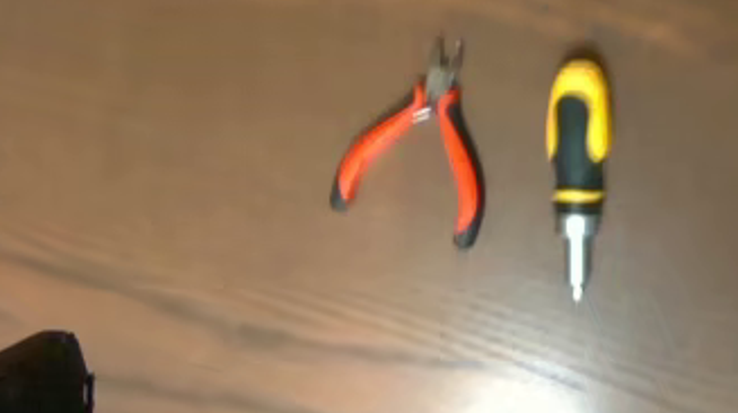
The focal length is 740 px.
<question>Should a hand pushing the yellow-and-black screwdriver @ 578,116 toward the gripper rest on its left side, camera's view?</question>
<answer>no</answer>
<question>To open up the sideways distance to the yellow-and-black screwdriver @ 578,116, should the arm shift right or left as seen by the wrist camera?</question>
<answer>left</answer>
